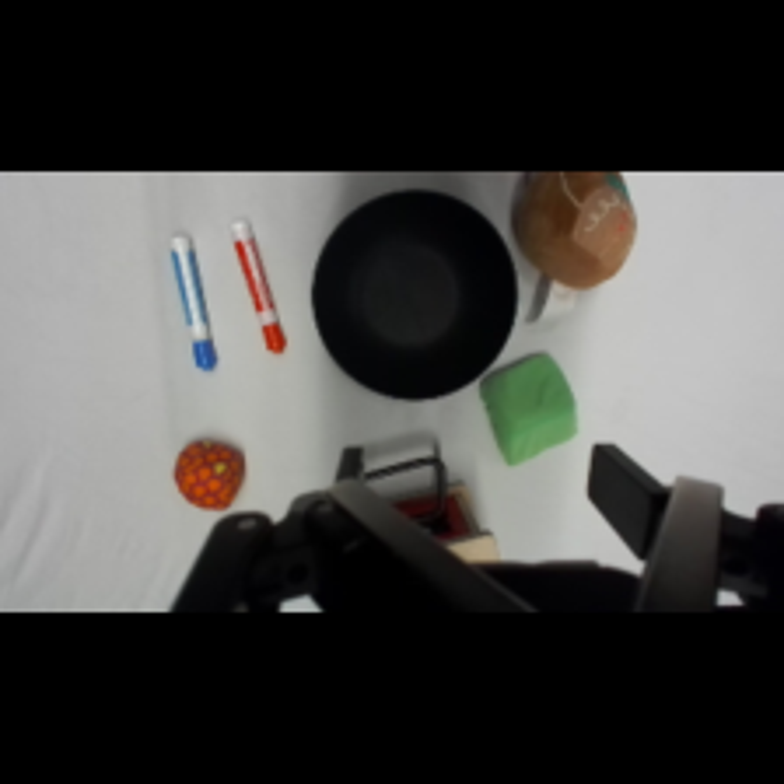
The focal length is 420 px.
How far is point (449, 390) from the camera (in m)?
0.386
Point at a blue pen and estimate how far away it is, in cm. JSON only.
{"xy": [194, 302], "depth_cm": 39.7}
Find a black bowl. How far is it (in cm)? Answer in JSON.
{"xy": [418, 292], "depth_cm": 41.9}
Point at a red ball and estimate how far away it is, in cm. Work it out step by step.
Location: (208, 474)
Edges: (210, 439), (210, 509)
Size in the image = 509 - 439 = 70 px
Actual size ≈ 6.7 cm
Depth = focal length × actual size / size in the image = 420 × 6.7 / 70 = 40.2 cm
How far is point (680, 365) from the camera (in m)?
0.462
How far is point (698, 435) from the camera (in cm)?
48.3
